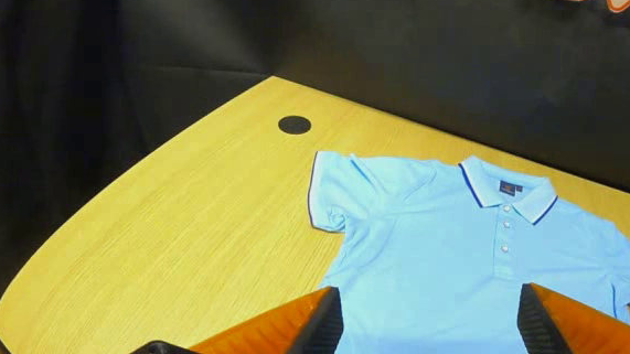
viewer distance to point column 169, row 271 = 332 millimeters
the light blue short-sleeved polo shirt at column 437, row 275 distance to camera = 344 millimeters
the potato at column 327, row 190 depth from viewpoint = potato not found
sensor-to-point column 158, row 261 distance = 340 millimeters
yellow wooden table position in the image = column 194, row 242
